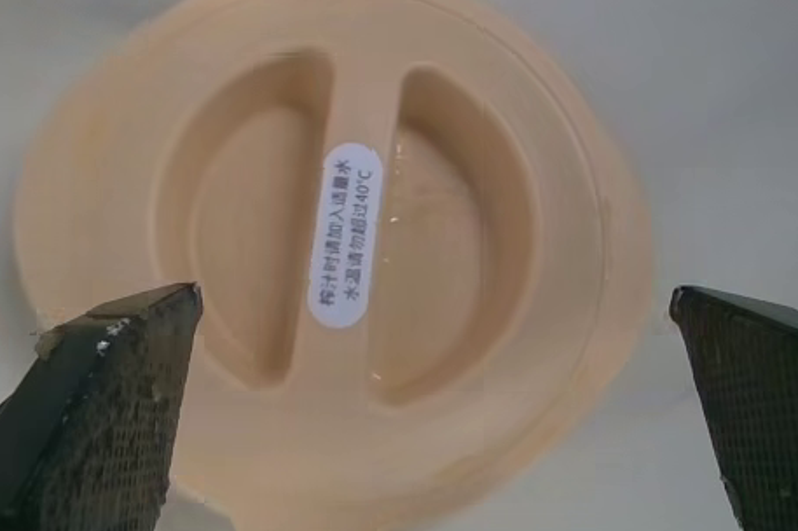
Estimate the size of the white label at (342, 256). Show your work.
True span ≈ 4.0 cm
Opposite edges: (334, 328), (356, 144)
Apparent span = √((356 − 334)² + (328 − 144)²) = 185 px
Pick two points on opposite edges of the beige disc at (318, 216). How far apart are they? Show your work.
True span ≈ 12.5 cm
Opposite edges: (159, 19), (521, 467)
Apparent span = √((521 − 159)² + (467 − 19)²) = 576 px
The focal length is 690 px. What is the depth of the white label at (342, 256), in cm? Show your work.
Distance from the camera = focal length × true span / apparent span = 690 × 4.0 / 185 = 14.9 cm
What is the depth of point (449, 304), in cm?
16.5
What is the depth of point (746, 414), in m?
0.083
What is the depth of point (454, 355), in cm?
15.9
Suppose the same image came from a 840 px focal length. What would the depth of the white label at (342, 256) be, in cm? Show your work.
Distance from the camera = focal length × true span / apparent span = 840 × 4.0 / 185 = 18.2 cm
